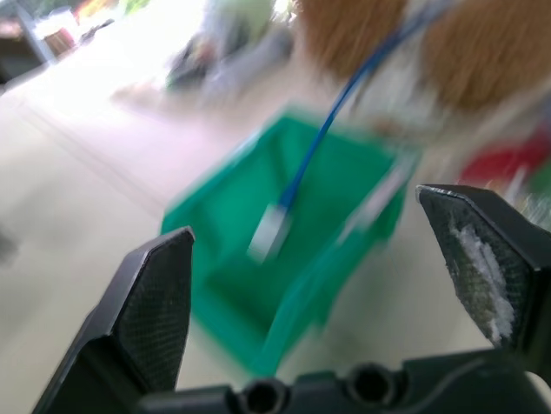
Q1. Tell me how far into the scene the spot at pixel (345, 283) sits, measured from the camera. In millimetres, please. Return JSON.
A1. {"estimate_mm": 240}

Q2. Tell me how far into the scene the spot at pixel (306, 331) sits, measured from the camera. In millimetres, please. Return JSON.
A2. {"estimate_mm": 221}

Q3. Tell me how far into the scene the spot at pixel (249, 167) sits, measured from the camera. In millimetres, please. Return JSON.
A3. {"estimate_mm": 258}

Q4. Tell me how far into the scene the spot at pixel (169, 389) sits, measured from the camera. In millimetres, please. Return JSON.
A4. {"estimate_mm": 72}

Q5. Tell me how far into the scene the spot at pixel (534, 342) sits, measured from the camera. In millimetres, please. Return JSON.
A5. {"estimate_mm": 61}

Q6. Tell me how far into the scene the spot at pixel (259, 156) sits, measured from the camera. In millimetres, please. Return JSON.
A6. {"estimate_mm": 259}

